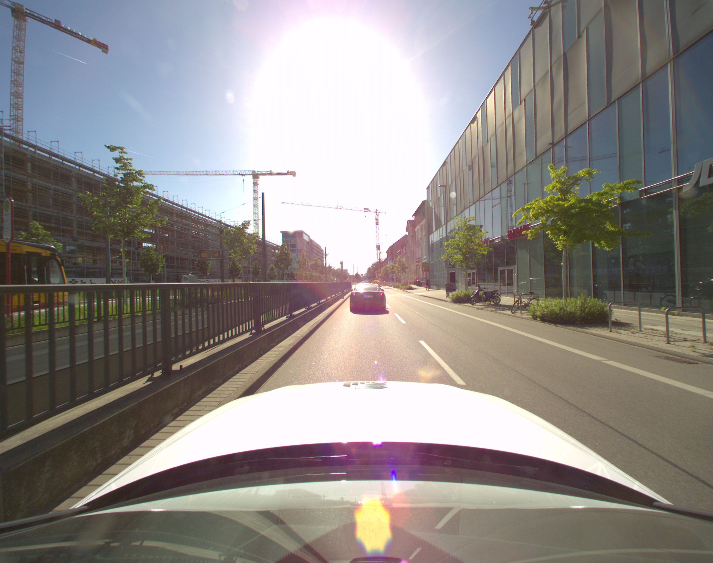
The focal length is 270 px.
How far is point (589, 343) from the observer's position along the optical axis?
21.6ft

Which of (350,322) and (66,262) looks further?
(66,262)

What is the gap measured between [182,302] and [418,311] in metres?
11.9

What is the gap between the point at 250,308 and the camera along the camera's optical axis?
5.06 metres

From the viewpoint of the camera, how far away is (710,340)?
6.33 m

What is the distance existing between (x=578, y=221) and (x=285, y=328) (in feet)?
32.5

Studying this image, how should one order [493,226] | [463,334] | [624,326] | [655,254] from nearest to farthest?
1. [463,334]
2. [624,326]
3. [493,226]
4. [655,254]

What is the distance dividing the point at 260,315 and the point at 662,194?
577 inches

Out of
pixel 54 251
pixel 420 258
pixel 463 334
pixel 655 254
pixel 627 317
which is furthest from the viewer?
pixel 420 258

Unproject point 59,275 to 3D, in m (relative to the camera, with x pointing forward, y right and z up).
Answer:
(12.67, -14.33, 0.21)

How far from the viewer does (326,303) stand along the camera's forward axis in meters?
13.9

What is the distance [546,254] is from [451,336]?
13134mm

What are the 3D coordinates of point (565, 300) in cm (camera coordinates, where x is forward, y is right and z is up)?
(1000, 765, -75)

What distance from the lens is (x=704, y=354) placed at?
5.36 metres

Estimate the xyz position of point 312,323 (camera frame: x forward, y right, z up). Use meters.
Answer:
(8.66, -1.59, -1.40)

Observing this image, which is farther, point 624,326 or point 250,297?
point 624,326

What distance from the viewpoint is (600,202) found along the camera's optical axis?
9.45 m

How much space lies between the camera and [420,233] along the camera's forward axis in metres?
52.9

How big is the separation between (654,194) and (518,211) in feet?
15.1

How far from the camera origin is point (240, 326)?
4.69 m

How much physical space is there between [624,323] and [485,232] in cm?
1194

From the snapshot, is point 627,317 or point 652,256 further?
point 652,256

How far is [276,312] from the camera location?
6564 mm
